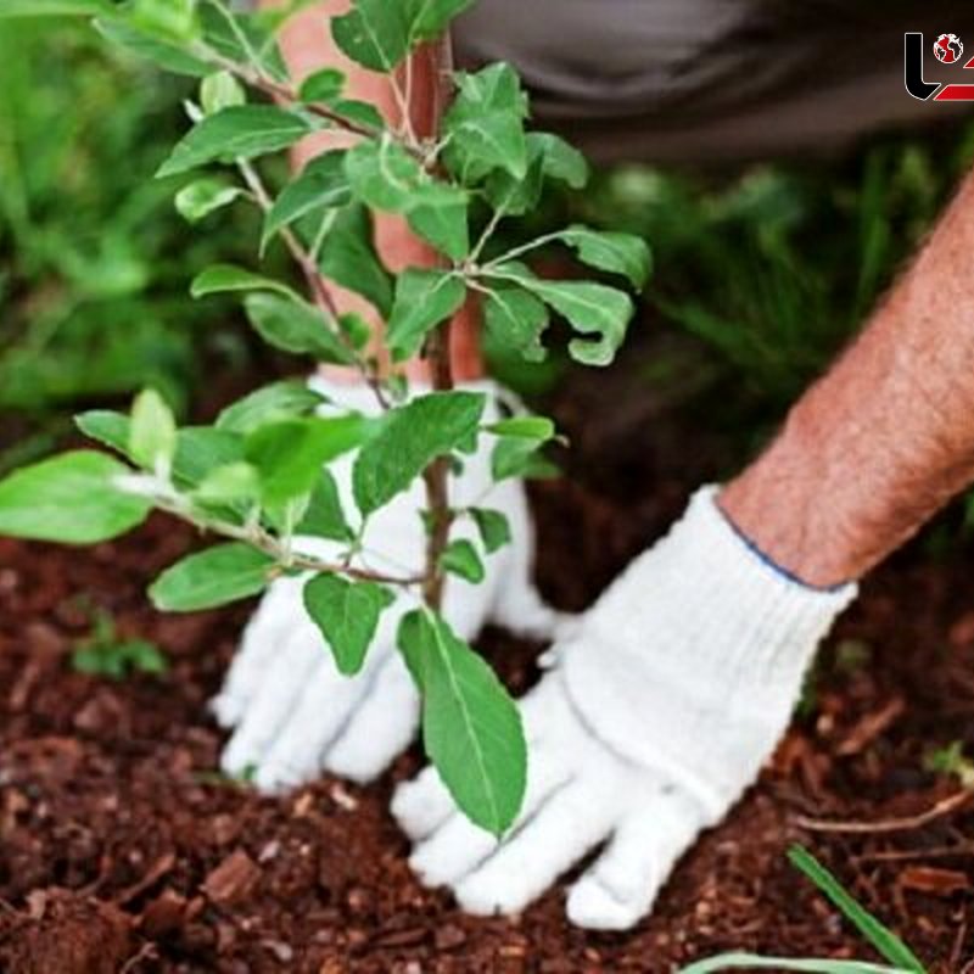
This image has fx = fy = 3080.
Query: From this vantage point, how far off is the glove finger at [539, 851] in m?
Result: 1.33
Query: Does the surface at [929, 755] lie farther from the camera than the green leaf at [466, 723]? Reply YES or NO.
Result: YES.
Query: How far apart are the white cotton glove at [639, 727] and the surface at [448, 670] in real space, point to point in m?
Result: 0.17
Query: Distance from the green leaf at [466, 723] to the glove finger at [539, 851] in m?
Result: 0.16
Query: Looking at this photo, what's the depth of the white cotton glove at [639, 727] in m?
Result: 1.34
